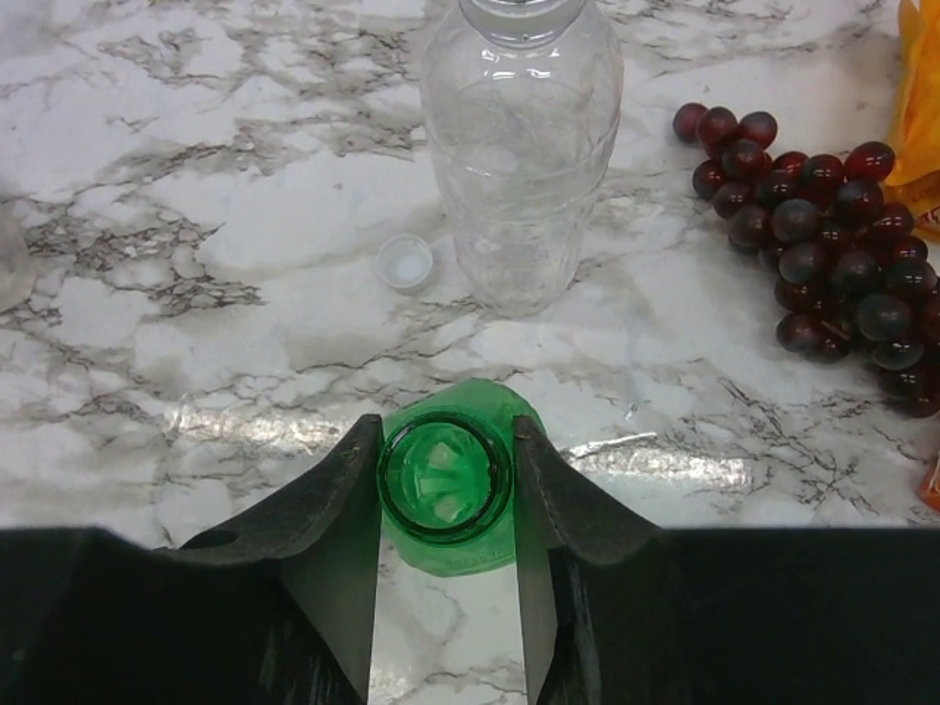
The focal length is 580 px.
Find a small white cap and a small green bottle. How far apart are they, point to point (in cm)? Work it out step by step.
Small white cap: pixel (406, 257), depth ~ 32.9 cm
Small green bottle: pixel (445, 466), depth ~ 12.8 cm
Gap in the image plane ~ 8.7 cm
Depth gap = 32.9 - 12.8 = 20.1 cm
Total distance = sqrt(gap in the image plane**2 + depth gap**2) = sqrt(8.7**2 + 20.1**2) = 21.9 cm
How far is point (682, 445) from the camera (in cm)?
29.8
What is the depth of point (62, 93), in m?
0.370
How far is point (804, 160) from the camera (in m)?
0.291
